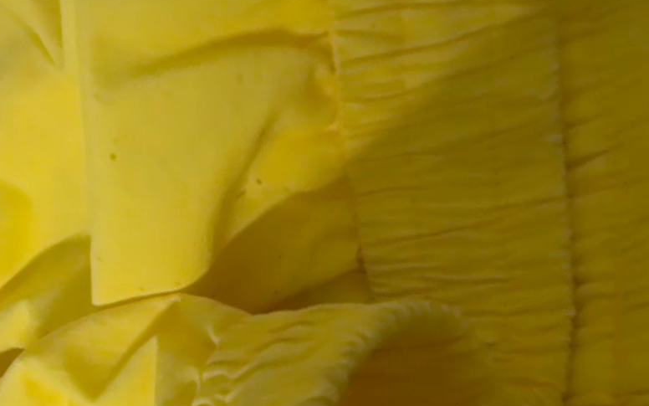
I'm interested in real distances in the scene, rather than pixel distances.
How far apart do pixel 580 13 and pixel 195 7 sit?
0.087 meters

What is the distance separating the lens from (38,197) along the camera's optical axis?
0.681 feet

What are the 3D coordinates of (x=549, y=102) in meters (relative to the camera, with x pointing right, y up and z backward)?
(0.047, 0.019, -0.136)

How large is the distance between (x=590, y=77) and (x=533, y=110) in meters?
0.013

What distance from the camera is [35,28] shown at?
0.634 feet

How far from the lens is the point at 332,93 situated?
0.490ft

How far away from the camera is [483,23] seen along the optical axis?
137 millimetres

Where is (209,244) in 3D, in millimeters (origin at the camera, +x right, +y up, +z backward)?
(-33, -11, -153)

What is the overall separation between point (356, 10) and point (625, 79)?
0.059 m

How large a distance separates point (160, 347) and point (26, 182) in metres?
0.103

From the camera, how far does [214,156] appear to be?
0.147 meters

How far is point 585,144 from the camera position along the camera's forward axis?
137 mm

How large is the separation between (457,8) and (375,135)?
0.030m

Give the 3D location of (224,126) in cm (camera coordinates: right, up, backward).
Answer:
(-2.6, 1.7, -14.6)

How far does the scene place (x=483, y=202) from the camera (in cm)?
14.0

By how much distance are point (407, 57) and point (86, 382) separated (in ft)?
0.401

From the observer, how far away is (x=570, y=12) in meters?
0.138

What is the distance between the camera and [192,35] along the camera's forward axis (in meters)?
0.148
